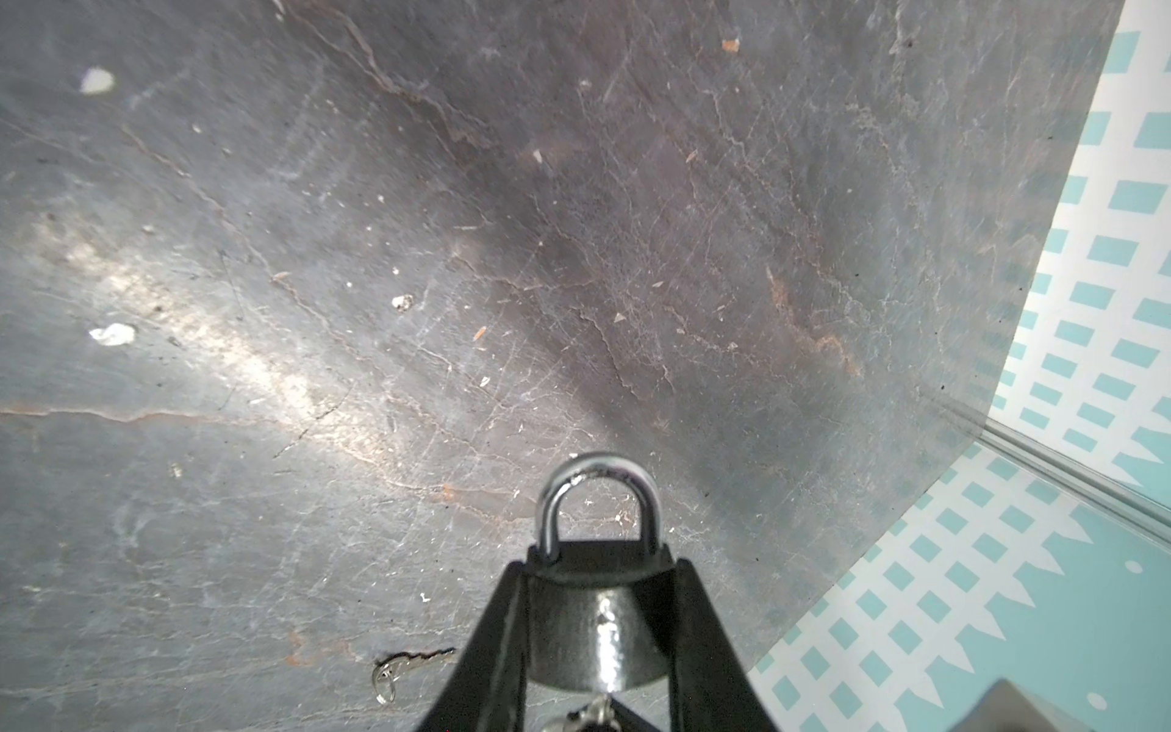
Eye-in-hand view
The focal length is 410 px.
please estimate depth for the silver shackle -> 0.084 m
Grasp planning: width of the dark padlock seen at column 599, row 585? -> 0.030 m
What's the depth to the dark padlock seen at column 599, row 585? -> 0.080 m
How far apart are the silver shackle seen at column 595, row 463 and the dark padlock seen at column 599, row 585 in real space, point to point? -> 0.022 m
